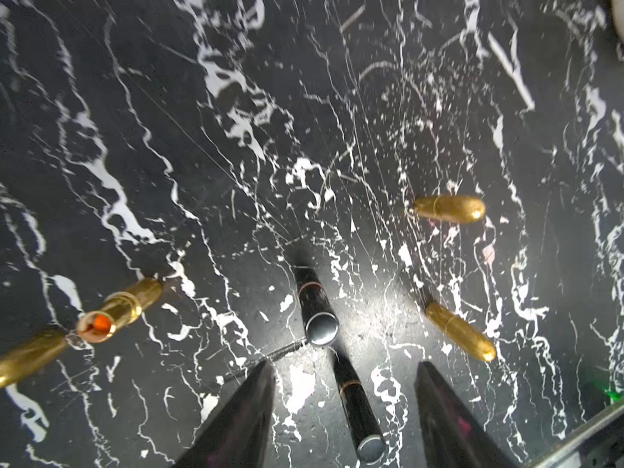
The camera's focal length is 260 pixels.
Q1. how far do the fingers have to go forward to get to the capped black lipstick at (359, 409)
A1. Close to 4.9 cm.

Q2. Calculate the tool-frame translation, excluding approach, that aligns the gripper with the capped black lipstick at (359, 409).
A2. In the gripper's own frame, pointing the fingers straight at the capped black lipstick at (359, 409) calls for a shift of 0.8 cm to the right and 10.2 cm down.

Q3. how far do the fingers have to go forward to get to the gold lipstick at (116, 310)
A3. Close to 4.8 cm.

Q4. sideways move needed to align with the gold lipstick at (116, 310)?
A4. For the gold lipstick at (116, 310): 12.9 cm to the left.

